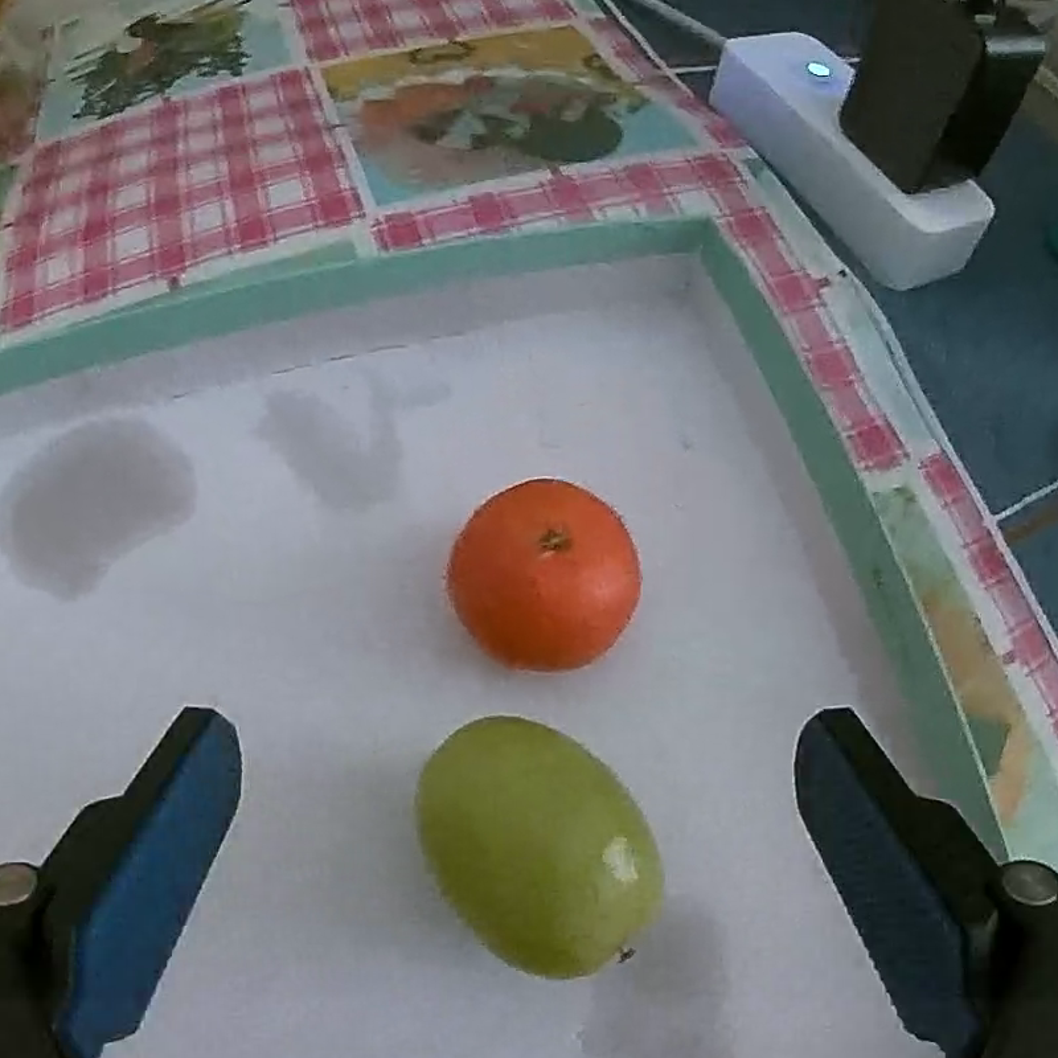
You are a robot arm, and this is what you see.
**Pick the item nearer the photo's left edge: the white power strip or the tangerine at (544, 571)?**
the tangerine

**Using top-left origin pixel coordinates, which of the white power strip or the tangerine at (544, 571) has the maximum vertical coordinate?**
the tangerine

**Suppose the image is rotated 180 degrees. Which of the white power strip or the tangerine at (544, 571) would end up nearer the bottom edge?**
the white power strip

**Looking at a see-through print of this image from the printed side, is the tangerine at (544, 571) to the left or right of the white power strip?**
left

**Relative to the white tray at (251, 598), is the camera's pointing error a rightward one?**
yes

**If you guide a person sharing the camera's view toward the white tray at (251, 598) by clock directions, with 12 straight ahead, is it closer to 9 o'clock or 3 o'clock?**
9 o'clock

